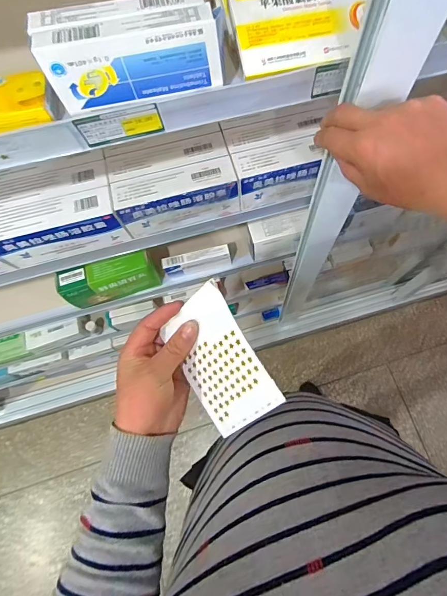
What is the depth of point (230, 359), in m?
0.36
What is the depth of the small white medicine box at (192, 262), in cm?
69.5
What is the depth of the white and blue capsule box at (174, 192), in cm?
47.7
